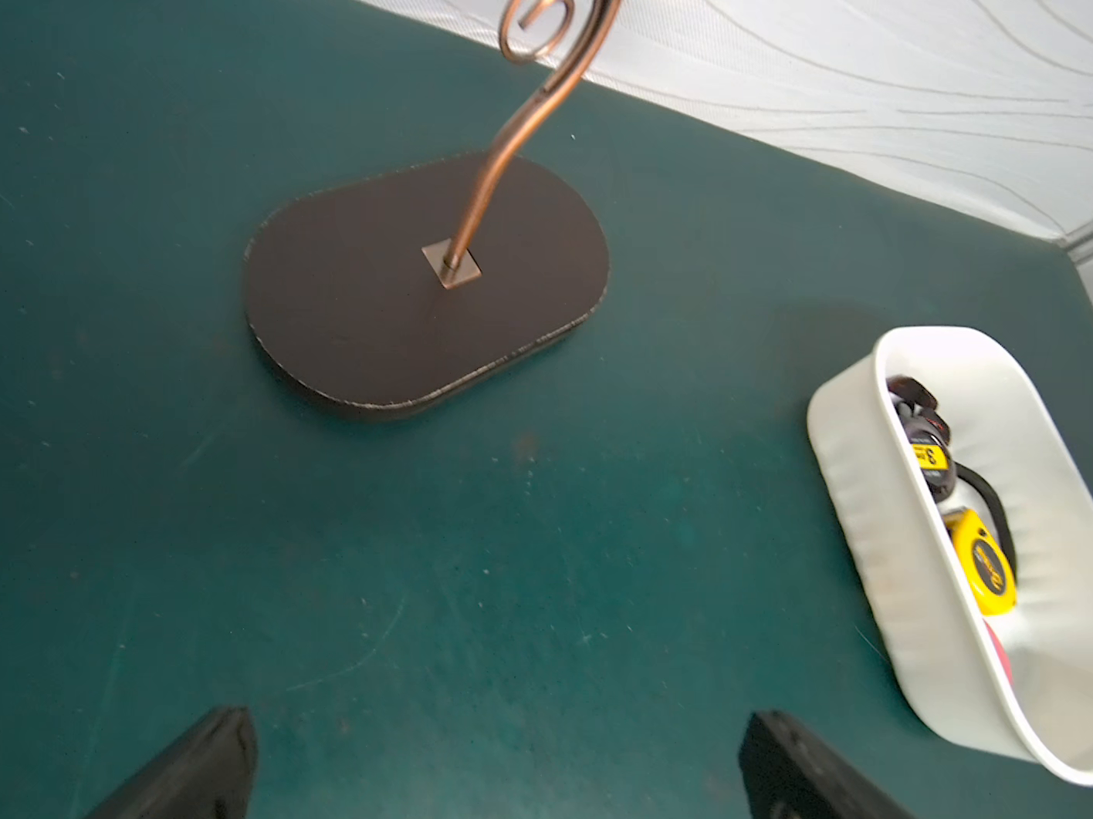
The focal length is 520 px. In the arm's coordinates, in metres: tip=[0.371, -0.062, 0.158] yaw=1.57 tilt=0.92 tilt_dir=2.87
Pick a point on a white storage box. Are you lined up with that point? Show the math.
White storage box: at (1082, 715)
Going straight down, the gripper lands at: (391, 710)
Error right in the image ≈ 0.404 m
Error up in the image ≈ -0.007 m
Image right, in the arm's axes = (cos(yaw), sin(yaw)) = (cos(1.57), sin(1.57)) = (0.001, 1.000)
Image up, in the arm's axes = (-sin(yaw), cos(yaw)) = (-1.000, 0.001)
Move = error right × image right + error up × image up = 0.404 × (0.001, 1.000) + (-0.007) × (-1.000, 0.001) = (0.007, 0.404) m
Goal = tip + move = (0.371, -0.062) + (0.007, 0.404) = (0.378, 0.342) m
Length of the move = √(0.007² + 0.404²) = 0.404 m
Lined up (within 0.02 m)? 0.404 ≥ 0.02, so no
